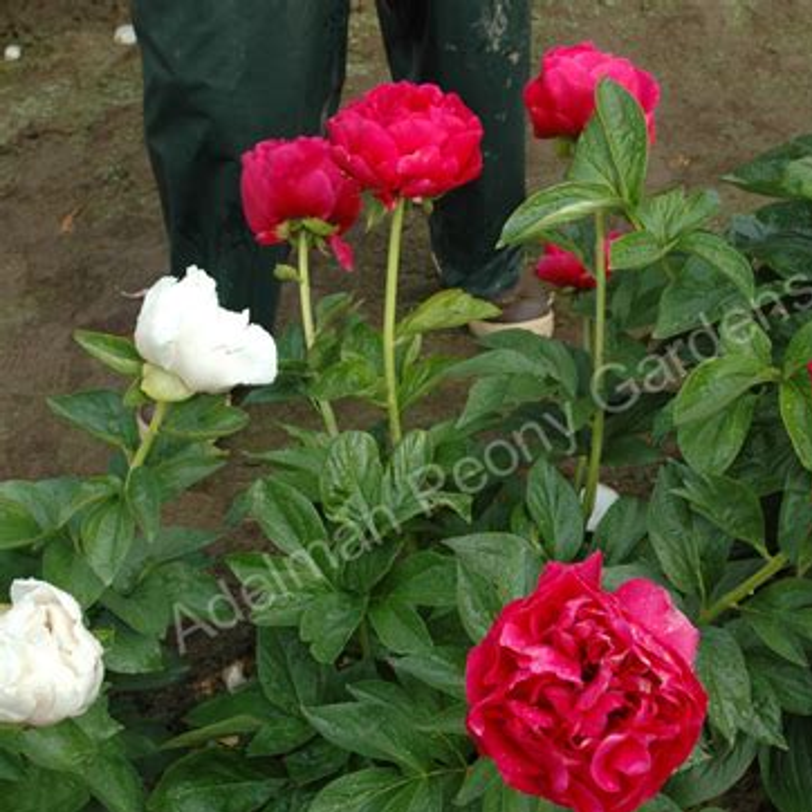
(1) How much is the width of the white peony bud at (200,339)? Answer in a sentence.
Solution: I'd estimate 0.10 m.
